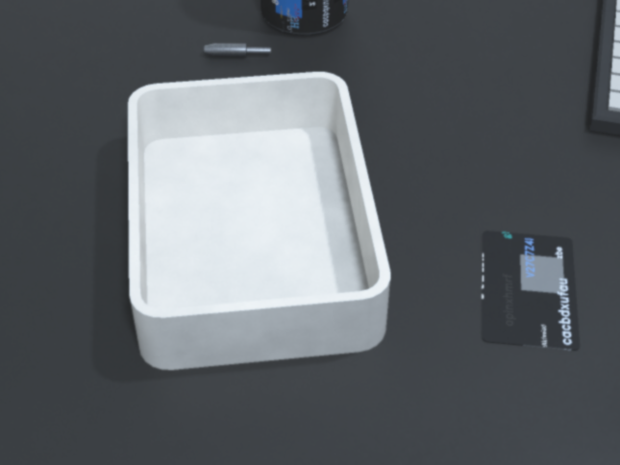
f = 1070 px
> the tray at column 251, row 223 further than 0.49 metres from cam
yes
> the plug at column 232, row 50 further than 2 metres from cam
no
> the spot at column 287, row 25 further than 1.1 metres from cam
no
> the spot at column 348, row 336 further than 0.84 metres from cam
no
> the spot at column 312, row 57 further than 0.4 metres from cam
yes
> the spot at column 530, row 170 further than 1 metre from cam
no
> At what distance from the camera does the spot at column 511, row 237 appear (meters)?
0.652
